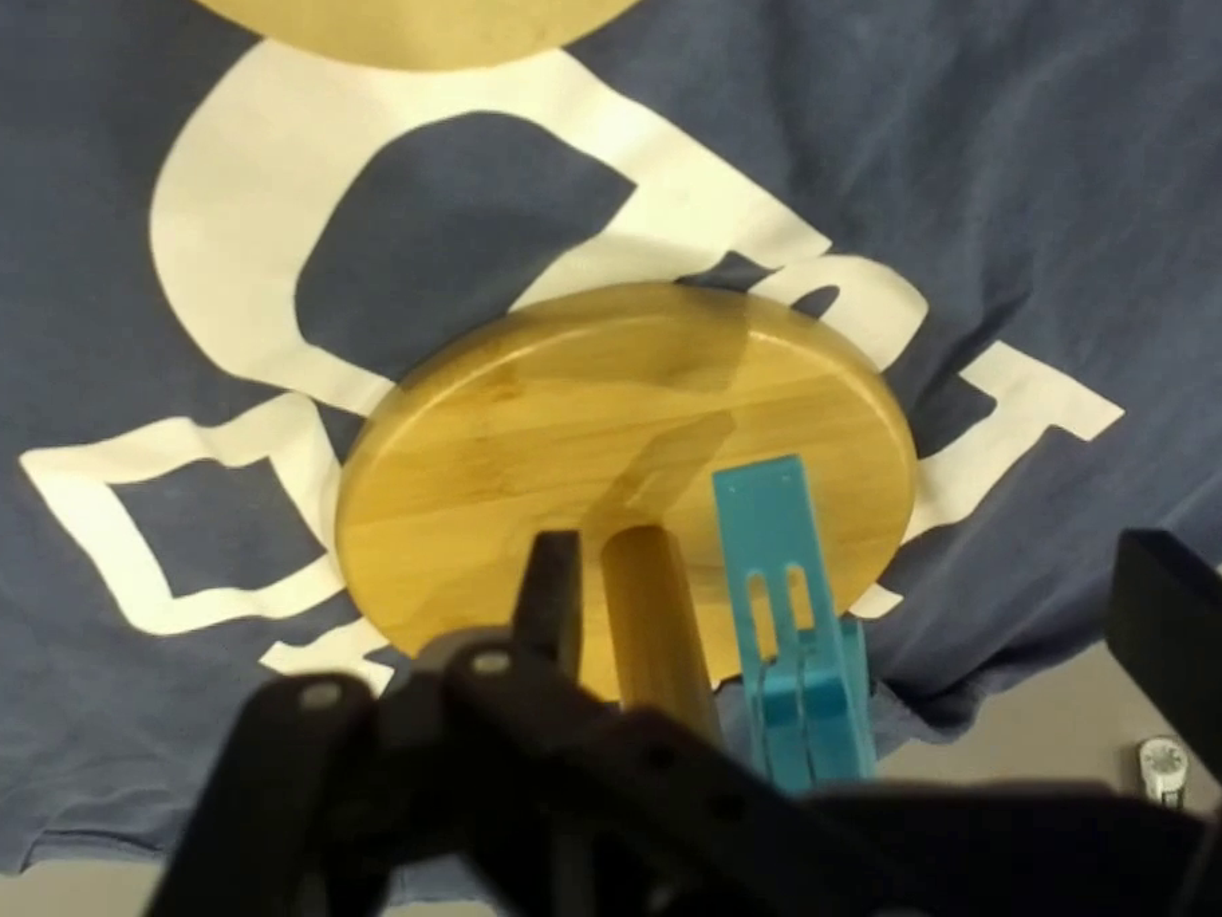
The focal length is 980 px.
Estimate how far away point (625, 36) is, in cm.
18.7
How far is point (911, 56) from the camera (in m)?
0.20
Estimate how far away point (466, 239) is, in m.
0.21
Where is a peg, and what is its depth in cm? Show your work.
Position in the image: (768, 530)
Endpoints: (735, 632), (841, 617)
Apparent size = sqrt((841 - 735)^2 + (632 - 617)^2) = 107 px
Real size ≈ 2.4 cm
Distance = focal length * real size / apparent size = 980 * 2.4 / 107 = 22.0 cm
